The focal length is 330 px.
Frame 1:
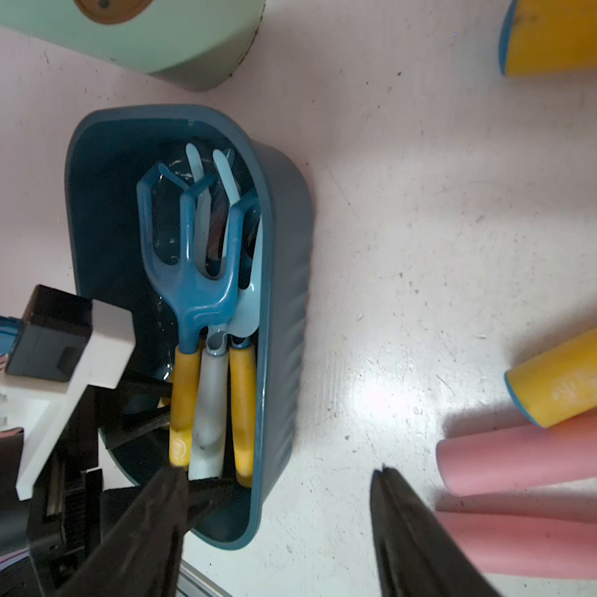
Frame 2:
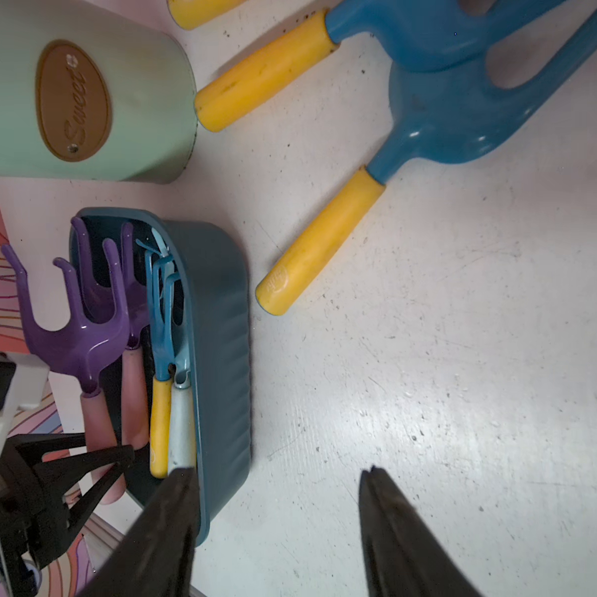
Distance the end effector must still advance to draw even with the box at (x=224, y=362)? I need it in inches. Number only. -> 5.0
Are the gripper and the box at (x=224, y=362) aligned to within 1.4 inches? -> no
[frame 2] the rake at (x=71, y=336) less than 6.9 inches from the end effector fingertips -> no
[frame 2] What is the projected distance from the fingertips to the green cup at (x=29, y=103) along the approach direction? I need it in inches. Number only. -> 5.3
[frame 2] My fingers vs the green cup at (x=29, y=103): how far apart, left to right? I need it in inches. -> 5.3 to the left
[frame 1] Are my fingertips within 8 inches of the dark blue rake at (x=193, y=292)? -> yes
